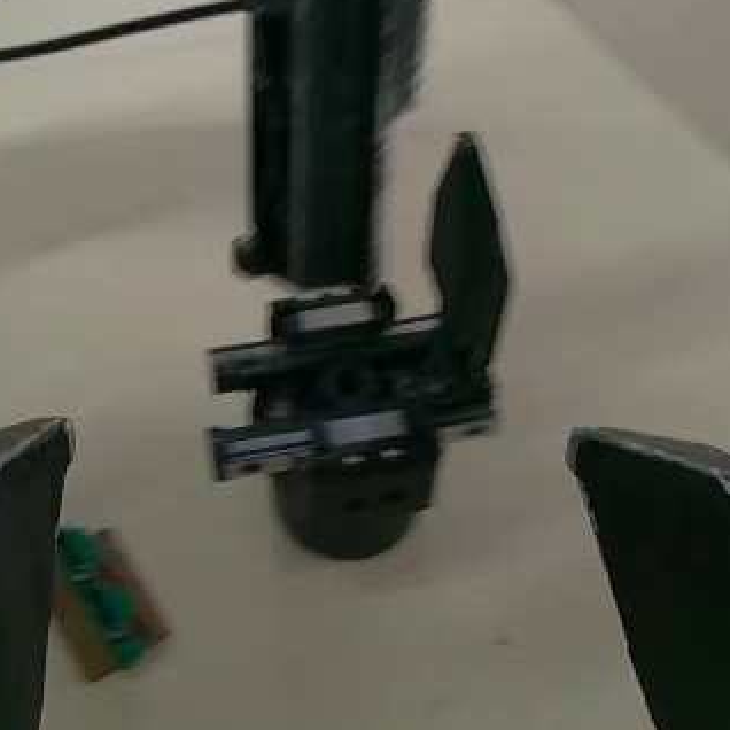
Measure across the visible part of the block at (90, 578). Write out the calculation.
Physical size ≈ 4.6 cm
Edge pixels: (66, 526), (132, 667)
Size in pixels = √((132 − 66)² + (667 − 526)²) = 156 px
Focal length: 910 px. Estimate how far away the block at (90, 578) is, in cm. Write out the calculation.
Distance from the camera = focal length × physical size / size in pixels = 910 × 4.6 / 156 = 26.8 cm
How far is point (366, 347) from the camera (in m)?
0.222
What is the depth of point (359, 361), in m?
0.223
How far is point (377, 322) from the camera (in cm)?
22.3
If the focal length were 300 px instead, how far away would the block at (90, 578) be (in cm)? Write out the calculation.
Distance from the camera = focal length × physical size / size in pixels = 300 × 4.6 / 156 = 8.8 cm
